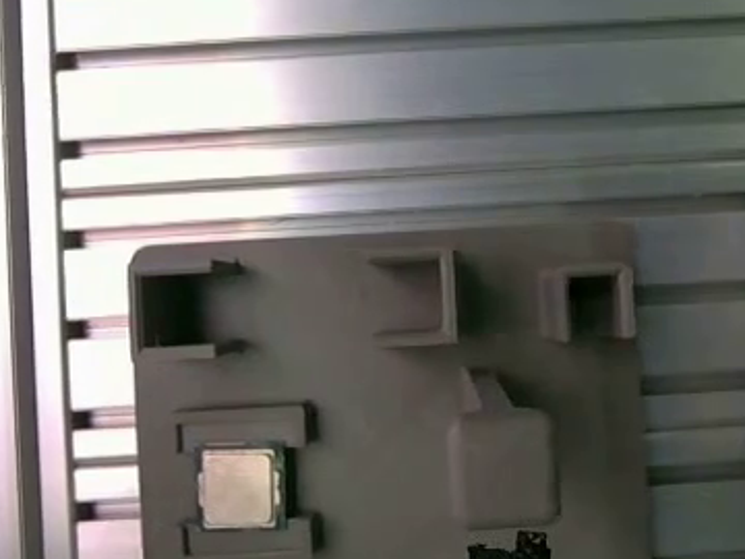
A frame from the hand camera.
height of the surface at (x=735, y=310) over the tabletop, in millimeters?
About 0 mm.

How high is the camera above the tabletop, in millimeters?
About 363 mm.

